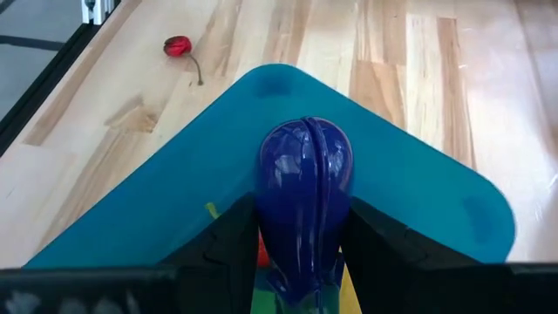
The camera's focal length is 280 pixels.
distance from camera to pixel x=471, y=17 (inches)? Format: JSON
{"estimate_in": 9.9}
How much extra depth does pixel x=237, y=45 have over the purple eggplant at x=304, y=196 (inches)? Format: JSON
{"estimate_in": 6.5}
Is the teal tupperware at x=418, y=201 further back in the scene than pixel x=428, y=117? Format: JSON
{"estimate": false}
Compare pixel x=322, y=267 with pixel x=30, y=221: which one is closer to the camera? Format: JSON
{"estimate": "pixel x=322, y=267"}
